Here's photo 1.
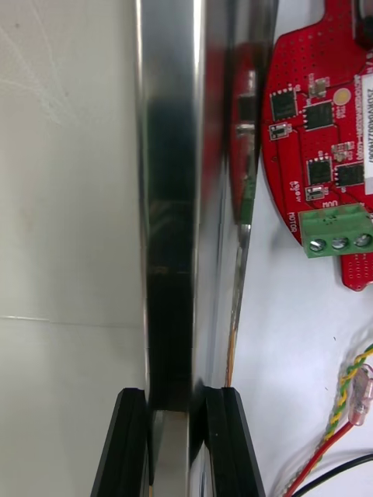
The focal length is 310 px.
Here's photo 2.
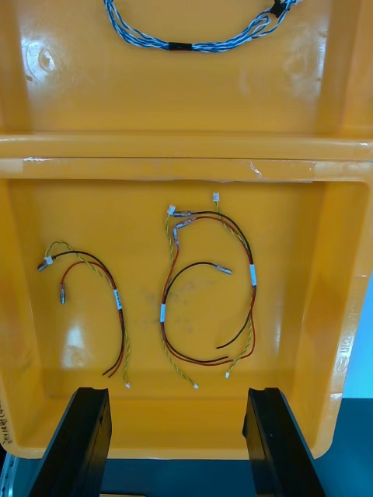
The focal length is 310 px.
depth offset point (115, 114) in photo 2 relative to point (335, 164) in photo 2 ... 4.6 cm
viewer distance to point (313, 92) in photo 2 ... 26.2 cm
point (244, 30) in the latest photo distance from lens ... 24.6 cm
